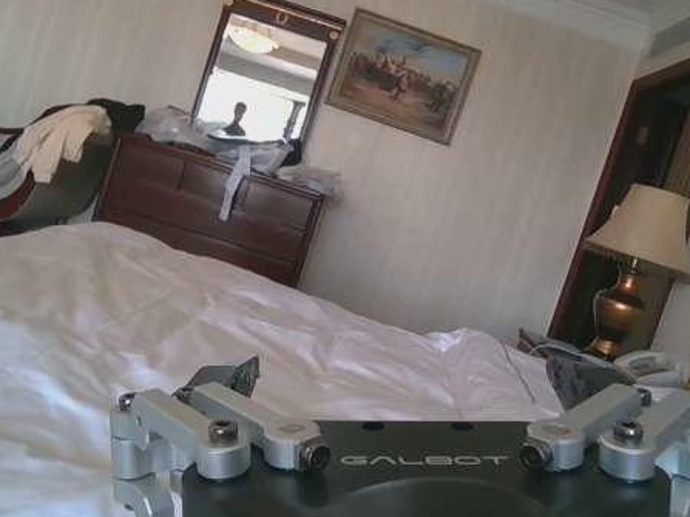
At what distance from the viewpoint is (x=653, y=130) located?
11.567ft

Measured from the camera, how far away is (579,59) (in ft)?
11.925

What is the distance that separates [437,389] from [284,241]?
213.3 centimetres

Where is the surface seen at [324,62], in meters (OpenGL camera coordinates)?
(-0.119, 1.195, -3.630)

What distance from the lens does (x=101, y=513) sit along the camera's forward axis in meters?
0.558

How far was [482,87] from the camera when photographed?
3.672 meters

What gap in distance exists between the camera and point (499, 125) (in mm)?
3696

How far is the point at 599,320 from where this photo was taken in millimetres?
2487

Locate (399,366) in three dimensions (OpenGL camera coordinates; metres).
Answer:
(0.120, -0.236, -1.336)

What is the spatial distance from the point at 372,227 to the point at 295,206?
67.3 cm

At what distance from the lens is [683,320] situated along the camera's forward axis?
2.402 m

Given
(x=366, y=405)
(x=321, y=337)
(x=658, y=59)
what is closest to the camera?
(x=366, y=405)

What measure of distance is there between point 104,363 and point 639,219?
2.136 m

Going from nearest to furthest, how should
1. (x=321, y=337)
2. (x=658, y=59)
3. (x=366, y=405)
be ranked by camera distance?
(x=366, y=405) < (x=321, y=337) < (x=658, y=59)

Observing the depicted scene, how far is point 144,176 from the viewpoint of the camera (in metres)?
3.291

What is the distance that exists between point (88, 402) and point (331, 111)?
3.162 metres

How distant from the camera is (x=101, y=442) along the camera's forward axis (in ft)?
2.233

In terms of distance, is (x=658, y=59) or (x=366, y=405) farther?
(x=658, y=59)

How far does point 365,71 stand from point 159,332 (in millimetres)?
2919

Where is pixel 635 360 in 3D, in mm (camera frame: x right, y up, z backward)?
(1063, -373, -2174)

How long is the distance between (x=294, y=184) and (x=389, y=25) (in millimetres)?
1217

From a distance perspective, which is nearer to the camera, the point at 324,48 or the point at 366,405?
the point at 366,405

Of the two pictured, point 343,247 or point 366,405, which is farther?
point 343,247
